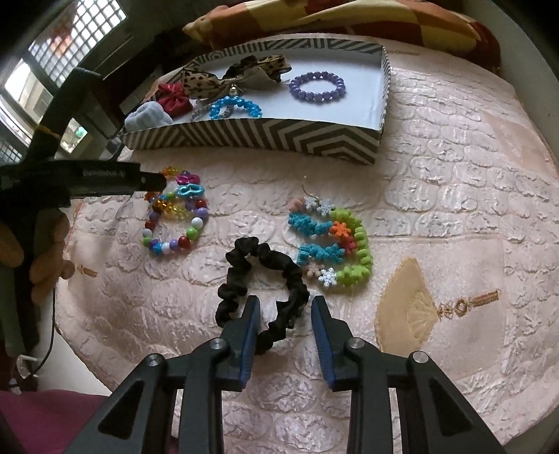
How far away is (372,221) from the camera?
0.133m

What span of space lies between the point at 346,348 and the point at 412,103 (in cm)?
24.4

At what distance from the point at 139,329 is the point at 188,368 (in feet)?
0.389

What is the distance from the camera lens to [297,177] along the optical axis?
0.510 ft

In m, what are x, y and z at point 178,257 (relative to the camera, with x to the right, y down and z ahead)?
(-0.080, 0.008, 0.154)

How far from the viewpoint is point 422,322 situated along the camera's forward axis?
10.5 centimetres

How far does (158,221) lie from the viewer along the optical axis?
0.564ft

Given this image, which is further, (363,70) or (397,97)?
(363,70)

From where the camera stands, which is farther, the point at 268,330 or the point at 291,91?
the point at 291,91

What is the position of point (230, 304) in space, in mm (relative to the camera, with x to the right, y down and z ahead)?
(-31, 35, 125)

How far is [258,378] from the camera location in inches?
4.50

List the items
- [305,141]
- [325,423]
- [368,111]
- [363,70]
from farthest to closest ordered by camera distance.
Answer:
[363,70] > [368,111] > [305,141] > [325,423]

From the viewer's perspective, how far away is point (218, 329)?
12.8cm

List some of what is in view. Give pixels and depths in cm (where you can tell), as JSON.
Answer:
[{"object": "black scrunchie", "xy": [265, 289], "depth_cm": 13.2}, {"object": "snowflake bead bracelet", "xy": [333, 248]}, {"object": "zebra-striped box", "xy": [265, 134], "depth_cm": 15.1}, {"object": "purple bracelet", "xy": [317, 87]}, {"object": "pink quilted cover", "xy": [436, 210], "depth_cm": 12.5}, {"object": "yellow-red patterned cushion", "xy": [349, 20]}]

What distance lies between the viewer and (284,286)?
0.427 ft

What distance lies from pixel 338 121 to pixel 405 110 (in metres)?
0.081

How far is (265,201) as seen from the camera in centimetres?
15.4

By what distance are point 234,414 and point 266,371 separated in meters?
0.041
